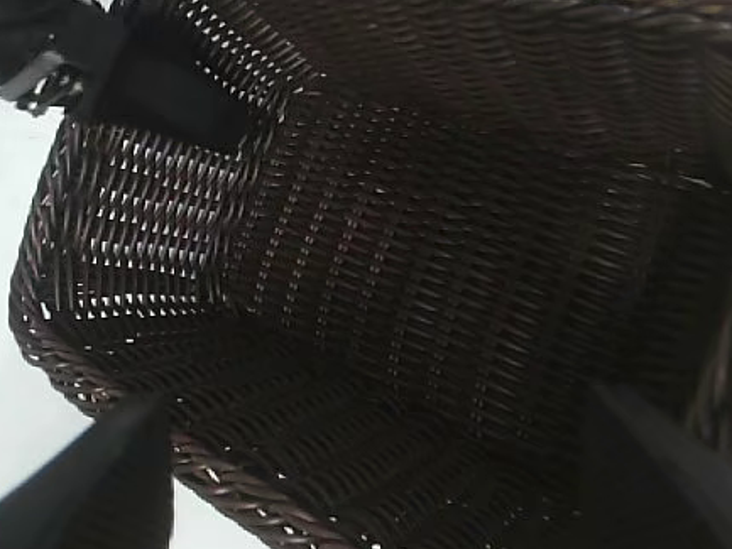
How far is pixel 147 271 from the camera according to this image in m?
0.39

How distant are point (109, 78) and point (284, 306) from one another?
12.2 cm

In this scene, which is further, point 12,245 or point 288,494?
point 12,245

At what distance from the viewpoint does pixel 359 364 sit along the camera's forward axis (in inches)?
14.20

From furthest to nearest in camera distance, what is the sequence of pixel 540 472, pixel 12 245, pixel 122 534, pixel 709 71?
pixel 12 245, pixel 540 472, pixel 709 71, pixel 122 534

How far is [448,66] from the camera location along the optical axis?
308 millimetres

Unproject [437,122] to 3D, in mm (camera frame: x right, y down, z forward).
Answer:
(30, -65, 366)

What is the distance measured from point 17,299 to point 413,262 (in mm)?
163

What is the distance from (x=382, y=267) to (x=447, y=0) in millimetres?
129

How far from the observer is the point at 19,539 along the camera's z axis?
8.4 centimetres

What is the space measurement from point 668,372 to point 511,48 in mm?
123

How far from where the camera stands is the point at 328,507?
26.6 cm

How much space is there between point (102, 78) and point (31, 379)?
0.661ft

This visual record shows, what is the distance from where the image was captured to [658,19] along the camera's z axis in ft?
0.75

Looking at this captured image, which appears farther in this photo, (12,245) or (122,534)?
(12,245)

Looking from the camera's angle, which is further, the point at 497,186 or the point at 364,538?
the point at 497,186

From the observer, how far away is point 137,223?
37.9cm

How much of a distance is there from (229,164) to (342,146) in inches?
2.13

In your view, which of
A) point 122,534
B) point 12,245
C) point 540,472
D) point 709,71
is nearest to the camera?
point 122,534

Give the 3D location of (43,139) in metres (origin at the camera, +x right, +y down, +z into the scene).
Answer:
(-0.193, -0.081, 0.517)

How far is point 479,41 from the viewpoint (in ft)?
0.92

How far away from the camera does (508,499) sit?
0.30m

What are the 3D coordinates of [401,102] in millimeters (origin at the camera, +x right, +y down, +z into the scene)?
(15, -74, 369)
